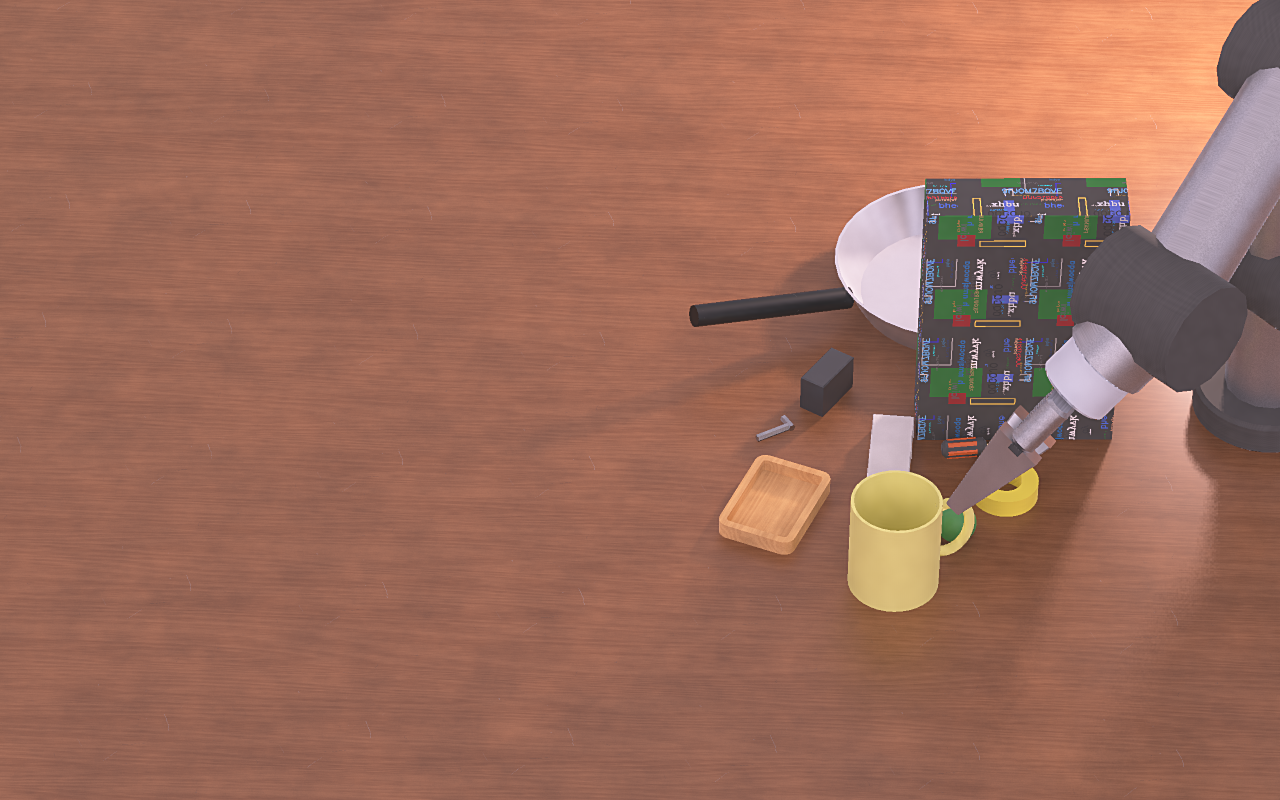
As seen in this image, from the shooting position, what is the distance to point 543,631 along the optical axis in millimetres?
4984

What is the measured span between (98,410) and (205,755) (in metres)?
0.492

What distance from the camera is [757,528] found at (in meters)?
5.087

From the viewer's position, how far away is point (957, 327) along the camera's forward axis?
5.089 m

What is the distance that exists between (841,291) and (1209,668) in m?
0.590

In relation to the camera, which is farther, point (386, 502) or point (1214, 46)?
point (1214, 46)

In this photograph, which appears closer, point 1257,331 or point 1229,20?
point 1257,331

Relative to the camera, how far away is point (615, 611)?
5005mm

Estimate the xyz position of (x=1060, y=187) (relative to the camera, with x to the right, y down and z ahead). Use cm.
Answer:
(39.8, -20.1, 502.9)

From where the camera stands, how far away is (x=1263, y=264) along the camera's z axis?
5.052m

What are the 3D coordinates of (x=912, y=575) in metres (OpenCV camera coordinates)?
(0.255, 0.165, 4.978)

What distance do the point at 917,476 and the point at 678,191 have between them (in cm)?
59.7

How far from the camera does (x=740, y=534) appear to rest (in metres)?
5.070

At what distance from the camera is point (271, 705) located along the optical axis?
491.0 cm

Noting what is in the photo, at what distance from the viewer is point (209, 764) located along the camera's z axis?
4852 mm

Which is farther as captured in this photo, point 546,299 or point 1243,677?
point 546,299

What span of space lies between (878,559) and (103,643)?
0.729 metres
